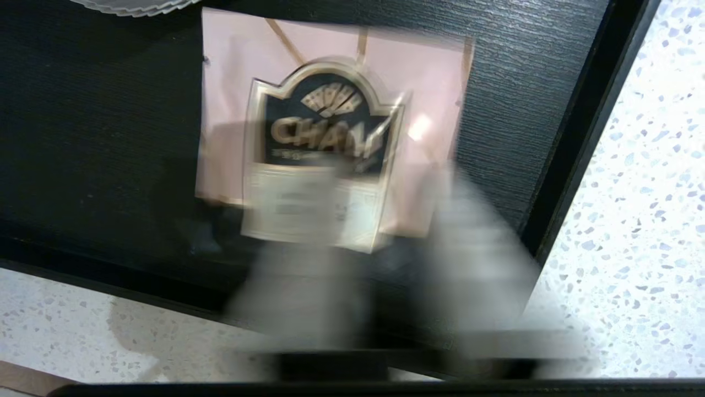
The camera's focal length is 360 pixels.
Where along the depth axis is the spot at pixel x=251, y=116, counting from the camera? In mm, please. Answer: Roughly 124 mm from the viewpoint.
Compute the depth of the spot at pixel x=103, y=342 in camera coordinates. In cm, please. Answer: It's roughly 17 cm from the lens.
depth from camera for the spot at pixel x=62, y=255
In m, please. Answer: That's 0.15 m.
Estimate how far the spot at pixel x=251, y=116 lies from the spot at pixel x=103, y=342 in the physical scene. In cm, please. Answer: The distance is about 14 cm.
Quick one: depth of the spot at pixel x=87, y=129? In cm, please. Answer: Somewhere near 14 cm.
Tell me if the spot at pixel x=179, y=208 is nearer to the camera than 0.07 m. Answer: no
